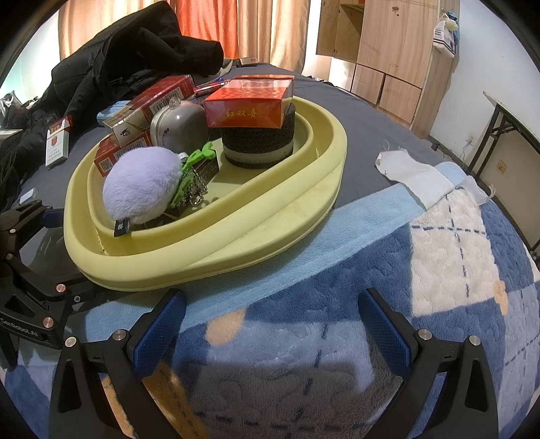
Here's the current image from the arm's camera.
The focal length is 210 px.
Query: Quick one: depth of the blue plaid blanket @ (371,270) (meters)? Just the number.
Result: 0.116
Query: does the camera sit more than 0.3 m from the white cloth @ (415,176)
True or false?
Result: false
